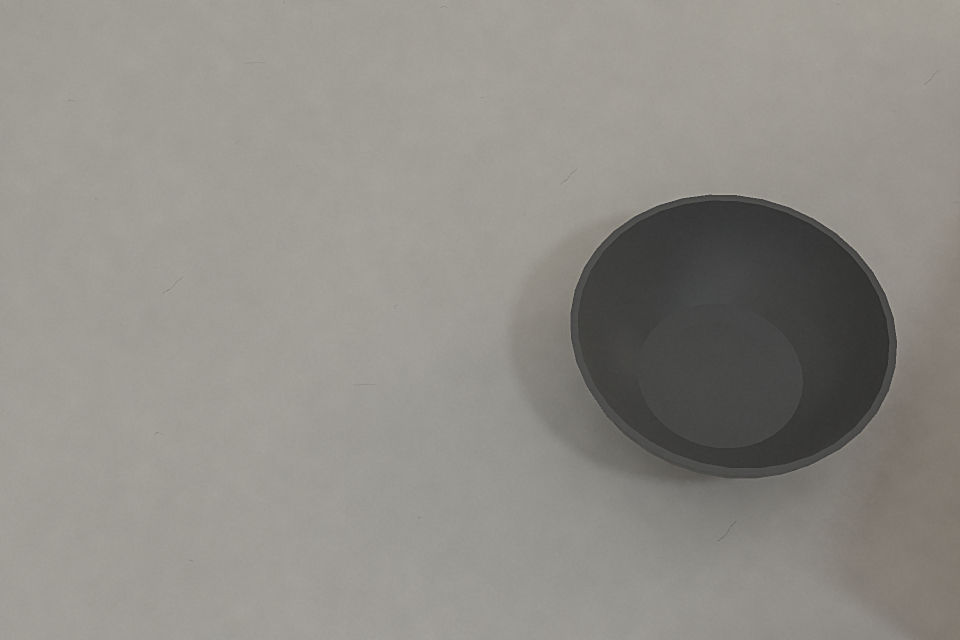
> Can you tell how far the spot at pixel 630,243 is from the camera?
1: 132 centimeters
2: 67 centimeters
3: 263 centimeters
2
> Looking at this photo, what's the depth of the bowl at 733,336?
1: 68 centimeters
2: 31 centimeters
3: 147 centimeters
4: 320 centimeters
1
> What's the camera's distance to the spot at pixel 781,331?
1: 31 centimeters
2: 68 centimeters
2
